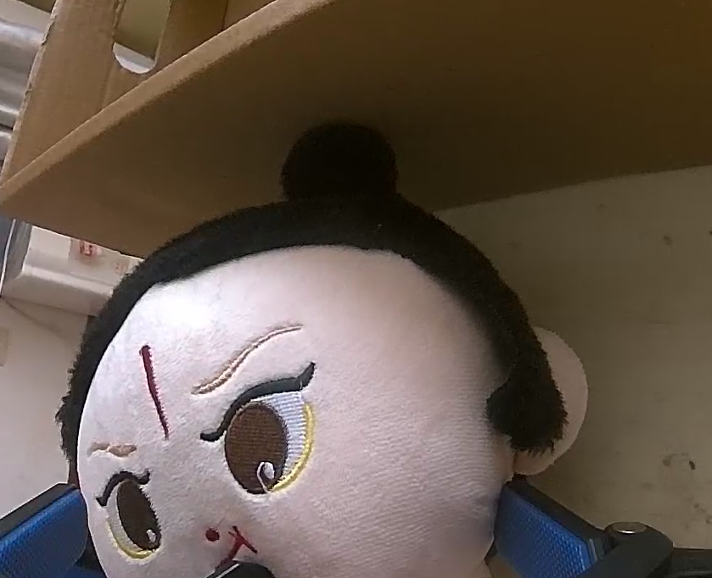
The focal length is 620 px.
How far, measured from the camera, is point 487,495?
0.135m

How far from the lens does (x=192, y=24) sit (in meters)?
0.356

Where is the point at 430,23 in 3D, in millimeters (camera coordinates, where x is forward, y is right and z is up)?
(133, 17, 59)

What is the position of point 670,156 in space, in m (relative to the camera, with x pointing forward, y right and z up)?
(0.171, 0.094, 0.041)

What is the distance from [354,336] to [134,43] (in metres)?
1.440

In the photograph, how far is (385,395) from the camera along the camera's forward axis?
0.400 ft

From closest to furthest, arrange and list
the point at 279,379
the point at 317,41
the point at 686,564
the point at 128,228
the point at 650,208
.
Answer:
1. the point at 686,564
2. the point at 279,379
3. the point at 317,41
4. the point at 650,208
5. the point at 128,228

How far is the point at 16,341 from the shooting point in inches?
49.03

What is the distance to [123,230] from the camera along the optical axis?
0.277m

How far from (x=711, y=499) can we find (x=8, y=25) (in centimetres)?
113.6

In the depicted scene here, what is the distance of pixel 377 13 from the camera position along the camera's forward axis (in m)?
0.131

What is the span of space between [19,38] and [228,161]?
0.965m

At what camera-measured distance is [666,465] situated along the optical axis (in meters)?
0.154

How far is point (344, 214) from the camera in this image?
13.9 centimetres

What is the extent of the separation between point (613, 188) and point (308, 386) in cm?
11.8

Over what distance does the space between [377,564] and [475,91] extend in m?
0.116

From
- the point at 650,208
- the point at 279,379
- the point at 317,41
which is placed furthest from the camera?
the point at 650,208

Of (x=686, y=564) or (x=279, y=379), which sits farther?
(x=279, y=379)

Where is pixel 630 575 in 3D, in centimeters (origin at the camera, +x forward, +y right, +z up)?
(7.5, 3.9, -3.8)

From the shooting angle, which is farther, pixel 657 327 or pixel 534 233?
pixel 534 233

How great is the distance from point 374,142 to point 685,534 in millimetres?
137

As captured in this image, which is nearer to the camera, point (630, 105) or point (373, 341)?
point (373, 341)

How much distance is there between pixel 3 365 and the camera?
121.9 cm
